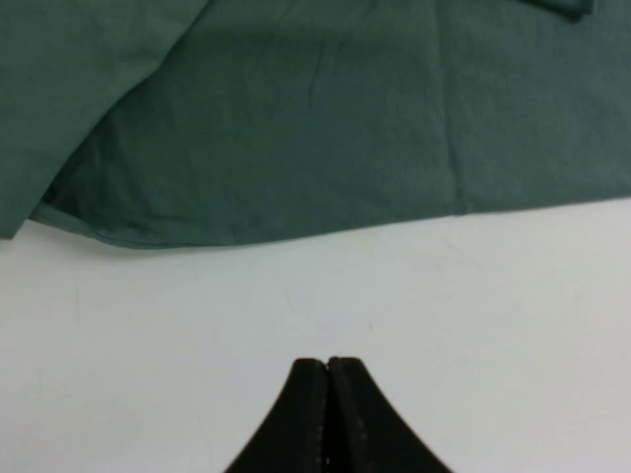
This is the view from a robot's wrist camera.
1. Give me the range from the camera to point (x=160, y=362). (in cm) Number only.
28.5
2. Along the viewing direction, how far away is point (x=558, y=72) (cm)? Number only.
25.8
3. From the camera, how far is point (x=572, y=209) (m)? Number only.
0.256
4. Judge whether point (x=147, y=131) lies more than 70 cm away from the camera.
nope
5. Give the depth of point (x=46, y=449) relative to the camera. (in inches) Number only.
11.6
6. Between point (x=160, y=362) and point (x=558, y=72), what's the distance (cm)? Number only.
22.3
